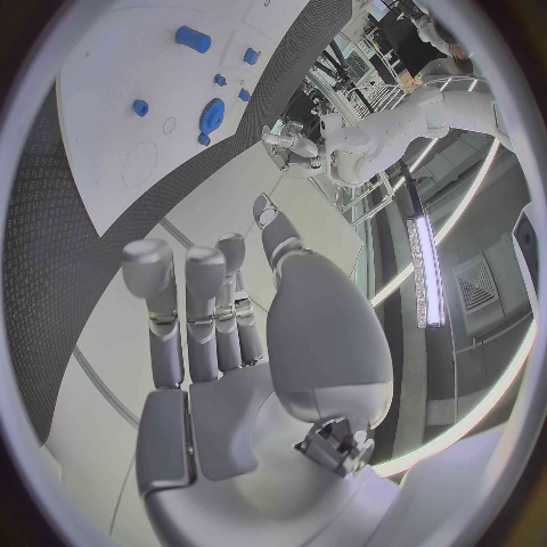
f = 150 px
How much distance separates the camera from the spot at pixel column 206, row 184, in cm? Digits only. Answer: 99.9
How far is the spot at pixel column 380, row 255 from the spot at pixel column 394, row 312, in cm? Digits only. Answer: 88.7
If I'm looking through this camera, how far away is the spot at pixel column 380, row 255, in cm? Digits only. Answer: 232.2
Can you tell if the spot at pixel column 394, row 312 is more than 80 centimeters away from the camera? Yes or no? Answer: Yes
